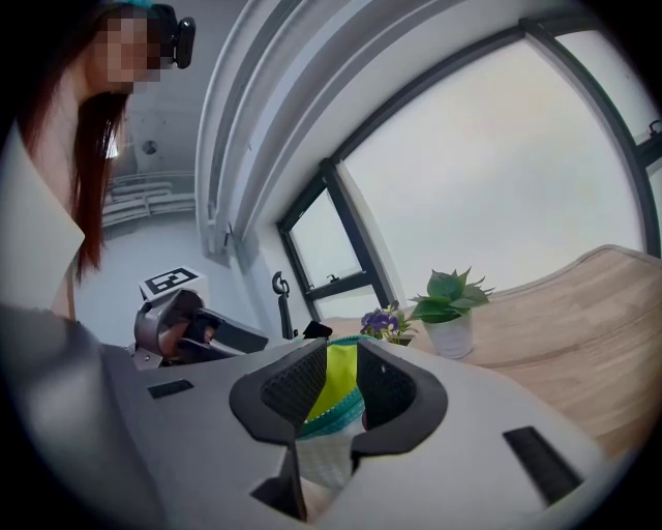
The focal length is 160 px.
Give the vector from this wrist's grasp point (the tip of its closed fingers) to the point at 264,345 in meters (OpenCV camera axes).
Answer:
(-0.055, 0.015, 0.008)

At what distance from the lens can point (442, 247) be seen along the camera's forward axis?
748 mm

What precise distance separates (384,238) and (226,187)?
1.30m

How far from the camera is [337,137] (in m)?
0.84

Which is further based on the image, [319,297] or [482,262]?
[319,297]

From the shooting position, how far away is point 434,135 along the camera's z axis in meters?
0.60

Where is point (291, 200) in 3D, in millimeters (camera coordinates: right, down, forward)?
(-439, -583, 1350)

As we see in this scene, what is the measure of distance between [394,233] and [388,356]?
0.92 m

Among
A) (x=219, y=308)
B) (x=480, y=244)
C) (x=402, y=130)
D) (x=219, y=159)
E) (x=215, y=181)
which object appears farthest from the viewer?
(x=219, y=308)

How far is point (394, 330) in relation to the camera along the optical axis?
0.26 meters

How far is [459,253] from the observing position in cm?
69.1

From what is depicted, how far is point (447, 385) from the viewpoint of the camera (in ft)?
0.16

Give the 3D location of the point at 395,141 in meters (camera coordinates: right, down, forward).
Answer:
(0.333, -0.717, 0.750)

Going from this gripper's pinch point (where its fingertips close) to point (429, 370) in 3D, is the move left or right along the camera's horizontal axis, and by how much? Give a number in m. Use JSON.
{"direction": "right", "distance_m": 0.051}

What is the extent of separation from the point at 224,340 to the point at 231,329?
1.0 centimetres

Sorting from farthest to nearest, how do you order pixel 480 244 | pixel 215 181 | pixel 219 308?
pixel 219 308 > pixel 215 181 > pixel 480 244

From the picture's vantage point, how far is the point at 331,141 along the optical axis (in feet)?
2.83

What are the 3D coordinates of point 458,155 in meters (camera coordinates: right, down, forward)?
(0.595, -0.535, 0.569)

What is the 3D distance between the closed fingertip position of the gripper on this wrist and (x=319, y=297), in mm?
1414

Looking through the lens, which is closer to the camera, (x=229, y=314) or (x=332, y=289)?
(x=332, y=289)

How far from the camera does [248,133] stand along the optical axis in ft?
2.33

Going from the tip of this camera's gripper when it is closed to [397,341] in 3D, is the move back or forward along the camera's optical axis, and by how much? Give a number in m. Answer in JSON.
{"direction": "forward", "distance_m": 0.168}

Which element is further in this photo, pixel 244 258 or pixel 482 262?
pixel 244 258

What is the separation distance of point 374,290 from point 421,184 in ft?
2.23

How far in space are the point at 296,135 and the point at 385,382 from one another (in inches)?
45.96

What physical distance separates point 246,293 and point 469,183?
227.0cm

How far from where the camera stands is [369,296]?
1080 mm
